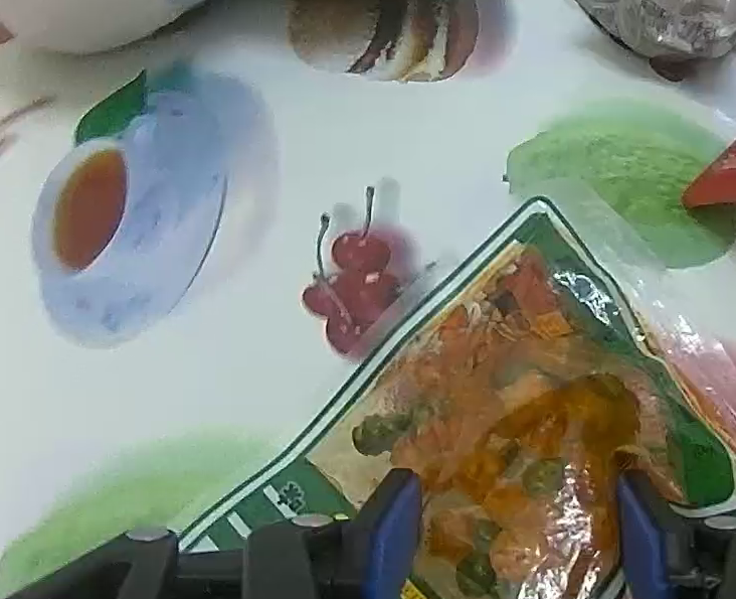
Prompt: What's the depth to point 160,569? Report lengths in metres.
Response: About 0.091 metres from the camera.

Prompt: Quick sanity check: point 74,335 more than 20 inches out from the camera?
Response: no

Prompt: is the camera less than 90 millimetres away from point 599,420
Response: no

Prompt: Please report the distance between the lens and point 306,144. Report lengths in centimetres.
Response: 27.8 centimetres, roughly.

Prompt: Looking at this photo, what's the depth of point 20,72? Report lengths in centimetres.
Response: 29.1 centimetres, roughly.

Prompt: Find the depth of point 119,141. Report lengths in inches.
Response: That's 10.7 inches.

